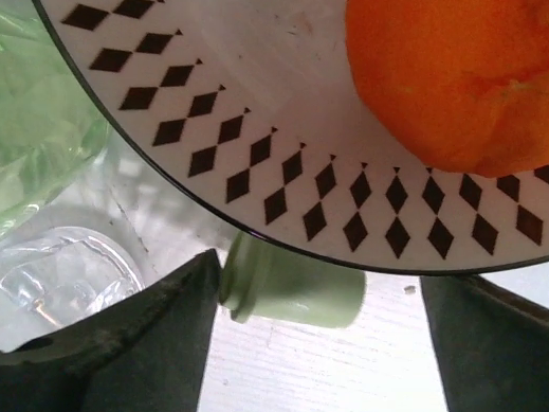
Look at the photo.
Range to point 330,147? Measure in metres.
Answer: 0.129 metres
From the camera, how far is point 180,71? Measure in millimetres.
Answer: 113 millimetres
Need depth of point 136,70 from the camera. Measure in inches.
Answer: 4.2 inches
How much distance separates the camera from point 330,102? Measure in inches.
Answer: 4.9 inches
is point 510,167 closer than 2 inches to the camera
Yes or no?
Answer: no
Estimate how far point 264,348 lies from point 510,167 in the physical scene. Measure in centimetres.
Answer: 10.8 centimetres
